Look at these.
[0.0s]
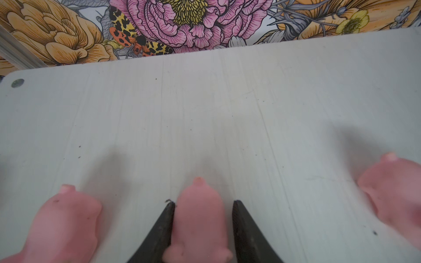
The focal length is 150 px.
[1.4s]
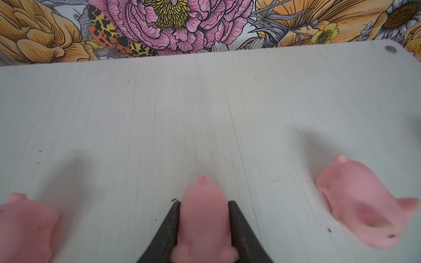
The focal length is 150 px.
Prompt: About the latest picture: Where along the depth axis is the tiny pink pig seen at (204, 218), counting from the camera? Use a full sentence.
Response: The tiny pink pig seen at (204, 218) sits 0.077 m from the camera.

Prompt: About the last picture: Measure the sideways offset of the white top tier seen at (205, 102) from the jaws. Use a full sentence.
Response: Relative to the jaws, the side-to-side position of the white top tier seen at (205, 102) is 0.001 m to the right.

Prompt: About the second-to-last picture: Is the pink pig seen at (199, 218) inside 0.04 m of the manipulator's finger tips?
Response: Yes.

